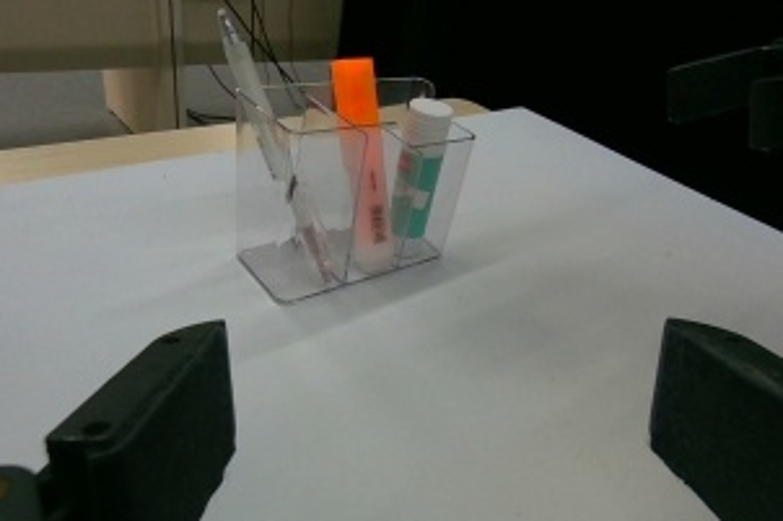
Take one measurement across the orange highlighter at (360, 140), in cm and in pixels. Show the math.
Physical size ≈ 12.1 cm
Opposite edges: (351, 57), (375, 271)
Size in pixels = √((375 - 351)² + (271 - 57)²) = 215 px
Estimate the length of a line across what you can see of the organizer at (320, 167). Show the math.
Physical size ≈ 13.2 cm
Opposite edges: (237, 190), (460, 190)
Size in pixels = 460 - 237 = 223 px
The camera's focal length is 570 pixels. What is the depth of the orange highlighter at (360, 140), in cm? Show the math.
Distance from the camera = focal length · physical size / size in pixels = 570 · 12.1 / 215 = 32.1 cm
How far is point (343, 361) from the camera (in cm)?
29.1
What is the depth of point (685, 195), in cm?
58.0
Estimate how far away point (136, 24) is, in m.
1.521
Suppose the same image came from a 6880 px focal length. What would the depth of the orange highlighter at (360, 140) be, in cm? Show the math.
Distance from the camera = focal length · physical size / size in pixels = 6880 · 12.1 / 215 = 387.2 cm
